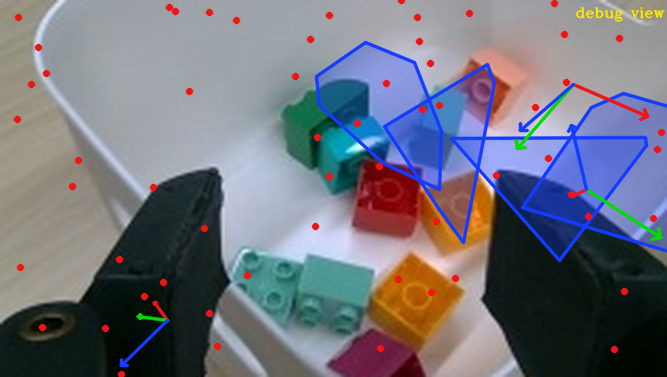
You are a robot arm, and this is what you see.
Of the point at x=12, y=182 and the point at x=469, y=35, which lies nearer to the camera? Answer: the point at x=12, y=182
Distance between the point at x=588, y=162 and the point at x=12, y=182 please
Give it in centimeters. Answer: 32.3 cm
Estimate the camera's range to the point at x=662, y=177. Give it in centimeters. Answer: 30.7 cm
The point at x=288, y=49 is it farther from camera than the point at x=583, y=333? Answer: yes
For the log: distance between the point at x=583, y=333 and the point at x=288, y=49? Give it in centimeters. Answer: 26.3 cm
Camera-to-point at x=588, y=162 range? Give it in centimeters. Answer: 35.7 cm
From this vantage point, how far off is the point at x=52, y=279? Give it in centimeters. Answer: 30.1 cm
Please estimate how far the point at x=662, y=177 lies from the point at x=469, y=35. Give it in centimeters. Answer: 14.2 cm
